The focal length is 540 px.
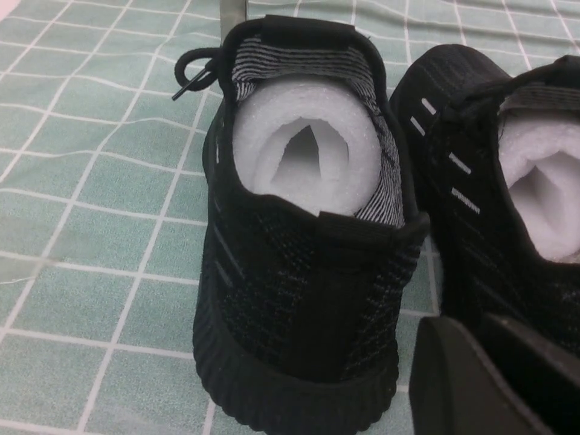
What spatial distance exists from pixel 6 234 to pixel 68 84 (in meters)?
0.145

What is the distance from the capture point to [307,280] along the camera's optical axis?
179mm

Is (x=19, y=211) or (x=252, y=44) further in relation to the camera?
(x=19, y=211)

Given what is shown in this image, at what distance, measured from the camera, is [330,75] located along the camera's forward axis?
23.1cm

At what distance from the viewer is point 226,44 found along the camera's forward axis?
0.699 feet

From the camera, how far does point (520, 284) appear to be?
0.643 feet

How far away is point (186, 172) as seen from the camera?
331 mm

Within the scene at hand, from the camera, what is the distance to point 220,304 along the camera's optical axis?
0.710ft

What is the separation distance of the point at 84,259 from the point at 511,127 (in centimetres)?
21.2

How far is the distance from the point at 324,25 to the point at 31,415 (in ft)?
0.641

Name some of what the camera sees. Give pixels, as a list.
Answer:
- black mesh trainers (302, 253)

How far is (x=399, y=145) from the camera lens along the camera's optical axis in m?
0.218

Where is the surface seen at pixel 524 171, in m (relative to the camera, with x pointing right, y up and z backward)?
(0.104, 0.021, -0.251)

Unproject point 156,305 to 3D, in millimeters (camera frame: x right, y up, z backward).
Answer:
(-65, -43, -262)

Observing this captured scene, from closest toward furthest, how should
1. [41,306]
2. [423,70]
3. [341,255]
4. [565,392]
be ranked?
[565,392]
[341,255]
[41,306]
[423,70]

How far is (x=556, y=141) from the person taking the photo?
23.8cm

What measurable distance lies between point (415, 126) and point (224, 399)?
0.178m

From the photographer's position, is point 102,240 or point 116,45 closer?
point 102,240
